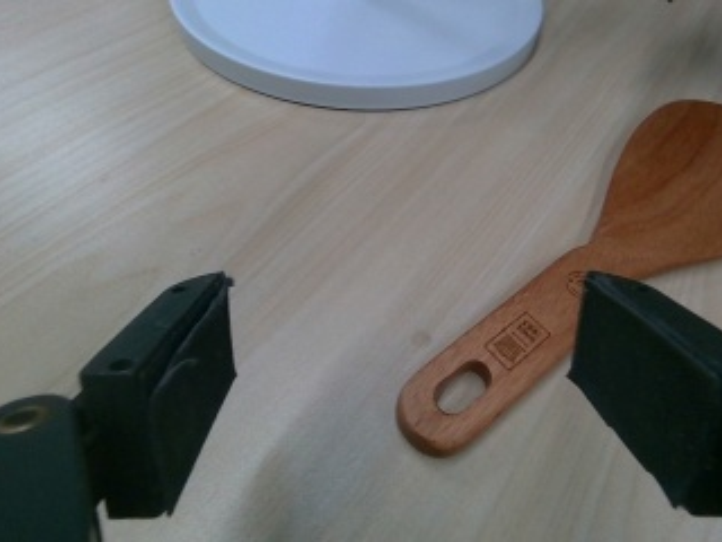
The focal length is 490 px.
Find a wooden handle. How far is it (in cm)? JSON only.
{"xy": [517, 344], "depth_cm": 15.4}
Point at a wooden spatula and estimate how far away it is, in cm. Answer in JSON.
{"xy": [720, 186], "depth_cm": 20.0}
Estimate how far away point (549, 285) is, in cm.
16.6
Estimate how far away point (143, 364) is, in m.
0.066
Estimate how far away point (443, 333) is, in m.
0.162
